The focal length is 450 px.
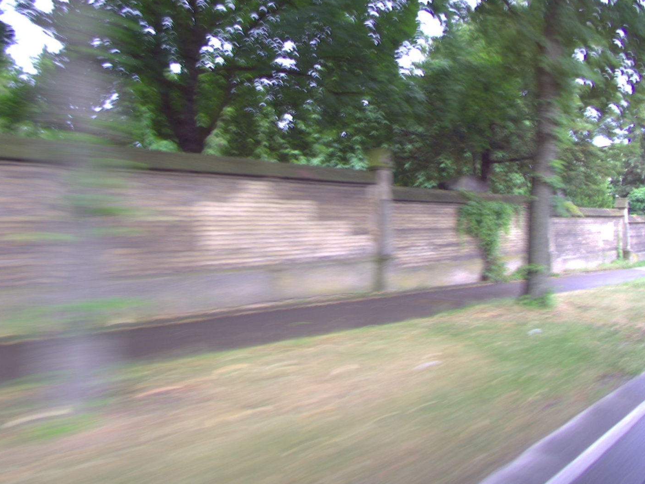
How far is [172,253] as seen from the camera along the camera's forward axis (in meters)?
7.13

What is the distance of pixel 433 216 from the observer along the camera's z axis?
11681mm

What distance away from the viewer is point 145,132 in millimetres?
18466

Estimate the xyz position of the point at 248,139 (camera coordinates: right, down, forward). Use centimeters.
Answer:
(-366, -483, 2211)

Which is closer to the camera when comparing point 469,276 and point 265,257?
point 265,257

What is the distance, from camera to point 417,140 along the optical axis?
665 inches

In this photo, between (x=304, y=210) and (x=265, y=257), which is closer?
(x=265, y=257)

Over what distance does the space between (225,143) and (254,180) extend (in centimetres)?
1452

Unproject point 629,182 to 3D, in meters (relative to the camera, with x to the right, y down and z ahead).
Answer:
(21.42, -4.02, 32.08)

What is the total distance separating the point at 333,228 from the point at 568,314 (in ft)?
14.6

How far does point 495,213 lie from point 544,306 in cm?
615

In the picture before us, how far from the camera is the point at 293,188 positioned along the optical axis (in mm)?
8703

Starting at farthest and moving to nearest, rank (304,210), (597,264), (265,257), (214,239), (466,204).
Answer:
1. (597,264)
2. (466,204)
3. (304,210)
4. (265,257)
5. (214,239)

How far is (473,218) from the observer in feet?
41.6

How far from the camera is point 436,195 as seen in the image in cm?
1164

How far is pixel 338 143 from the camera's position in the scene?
55.3ft

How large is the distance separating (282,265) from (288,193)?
133cm

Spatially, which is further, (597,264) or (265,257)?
(597,264)

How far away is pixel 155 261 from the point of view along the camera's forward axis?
22.8 feet

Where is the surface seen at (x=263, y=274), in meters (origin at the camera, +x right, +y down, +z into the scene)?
(-1.08, 0.57, 8.19)

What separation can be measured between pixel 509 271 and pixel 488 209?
8.47ft

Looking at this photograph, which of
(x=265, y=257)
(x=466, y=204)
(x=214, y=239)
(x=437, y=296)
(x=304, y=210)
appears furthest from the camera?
(x=466, y=204)

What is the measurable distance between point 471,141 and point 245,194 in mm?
9551
